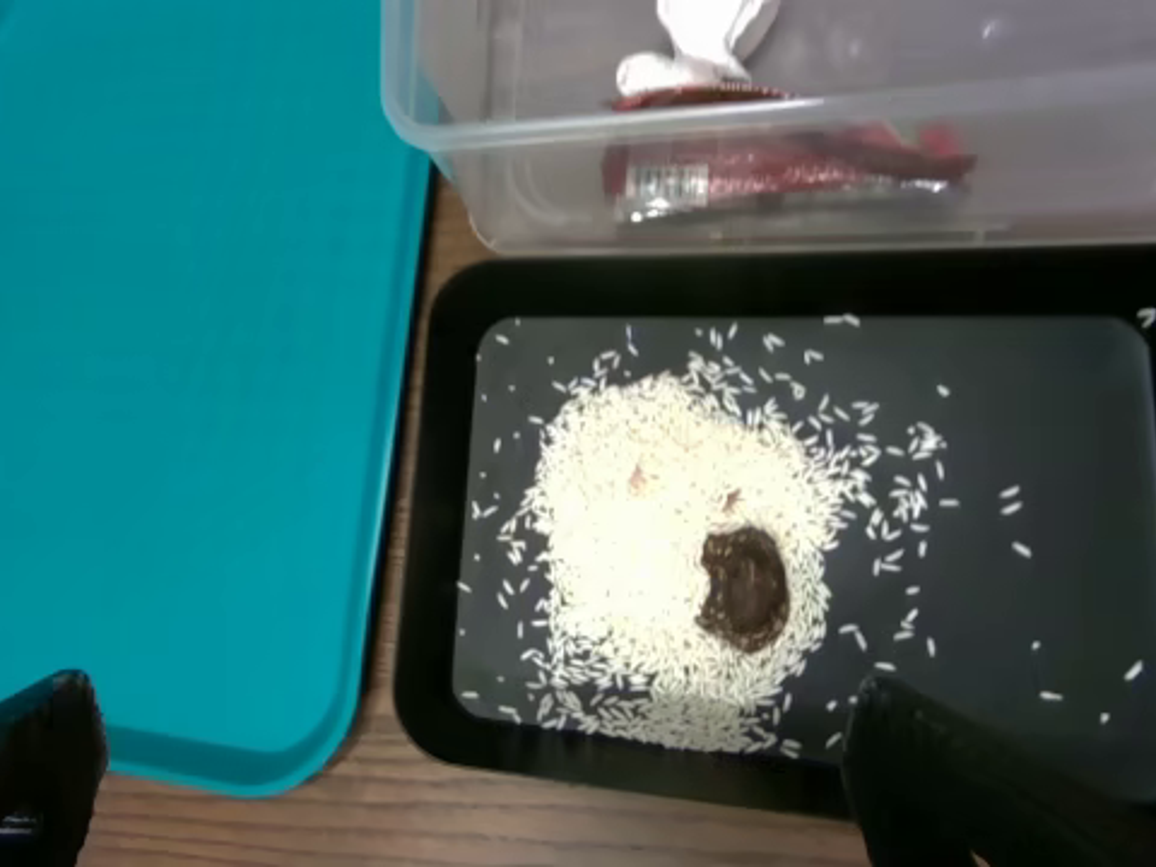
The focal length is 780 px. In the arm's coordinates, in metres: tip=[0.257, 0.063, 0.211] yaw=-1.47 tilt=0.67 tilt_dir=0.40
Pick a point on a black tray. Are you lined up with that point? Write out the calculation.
Black tray: at (1015, 280)
Where the gripper would land if lowered straight down: (599, 634)
Gap right in the picture: about 0.154 m
Gap up in the picture: about 0.127 m
Picture right, in the arm's axes = (cos(yaw), sin(yaw)) = (cos(-1.47), sin(-1.47)) = (0.101, -0.995)
Picture up, in the arm's axes = (-sin(yaw), cos(yaw)) = (0.995, 0.101)
Move = gap right * picture right + gap up * picture up = 0.154 * (0.101, -0.995) + 0.127 * (0.995, 0.101) = (0.142, -0.140) m
Target = tip + move = (0.257, 0.063) + (0.142, -0.140) = (0.399, -0.077) m
Distance to move = sqrt(0.142^2 + (-0.140)^2) = 0.199 m
Lined up (within 0.02 m)? 0.199 >= 0.02, so no
